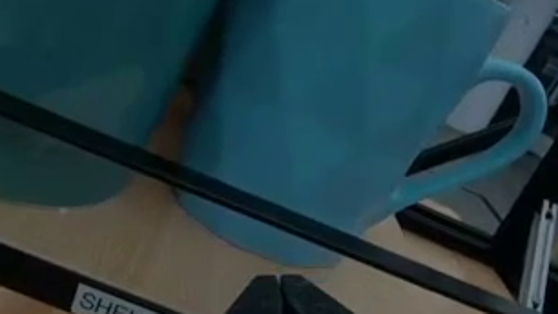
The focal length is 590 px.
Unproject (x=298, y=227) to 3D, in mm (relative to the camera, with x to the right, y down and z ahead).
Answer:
(4, 17, 139)

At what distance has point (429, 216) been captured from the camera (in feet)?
2.702

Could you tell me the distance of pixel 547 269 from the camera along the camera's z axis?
2.400 ft

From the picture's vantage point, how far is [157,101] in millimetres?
180

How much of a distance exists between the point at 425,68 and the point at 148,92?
8.0 cm

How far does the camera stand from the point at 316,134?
17.9 centimetres

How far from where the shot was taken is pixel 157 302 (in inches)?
5.74

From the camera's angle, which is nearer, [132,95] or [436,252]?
[132,95]

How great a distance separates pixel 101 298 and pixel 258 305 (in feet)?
0.225

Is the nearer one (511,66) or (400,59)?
(400,59)

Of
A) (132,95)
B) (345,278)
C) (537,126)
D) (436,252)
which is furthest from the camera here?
(436,252)

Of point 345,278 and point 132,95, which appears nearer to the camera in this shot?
point 132,95

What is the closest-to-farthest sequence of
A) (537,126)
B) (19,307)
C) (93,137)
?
(93,137) → (537,126) → (19,307)

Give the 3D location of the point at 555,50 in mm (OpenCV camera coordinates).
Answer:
(2253, -863, 5109)

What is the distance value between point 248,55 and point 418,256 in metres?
0.579

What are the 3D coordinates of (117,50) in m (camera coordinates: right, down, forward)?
(-0.043, -0.028, 0.155)

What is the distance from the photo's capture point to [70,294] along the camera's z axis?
0.141 metres

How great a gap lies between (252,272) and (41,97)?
0.079 meters

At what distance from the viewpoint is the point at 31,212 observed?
155 mm

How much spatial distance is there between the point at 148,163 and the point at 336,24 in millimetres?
67

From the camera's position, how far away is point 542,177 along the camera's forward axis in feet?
2.543

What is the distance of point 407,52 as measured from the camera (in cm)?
17.0

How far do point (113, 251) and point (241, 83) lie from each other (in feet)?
0.211
